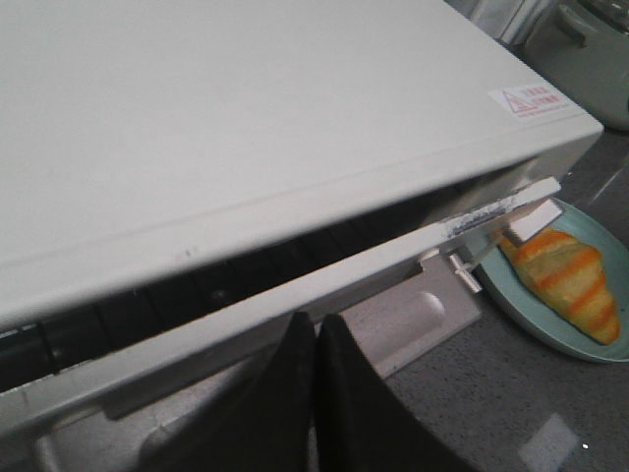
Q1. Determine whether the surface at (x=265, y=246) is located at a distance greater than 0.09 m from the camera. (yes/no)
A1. Yes

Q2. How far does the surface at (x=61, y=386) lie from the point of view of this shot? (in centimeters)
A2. 11.0 cm

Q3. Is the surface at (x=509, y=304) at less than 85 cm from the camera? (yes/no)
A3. Yes

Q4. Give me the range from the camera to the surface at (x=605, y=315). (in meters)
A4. 0.403 m

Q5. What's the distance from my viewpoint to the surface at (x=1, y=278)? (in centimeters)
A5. 8.7 cm

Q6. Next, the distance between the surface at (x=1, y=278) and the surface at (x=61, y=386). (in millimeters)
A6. 35 mm

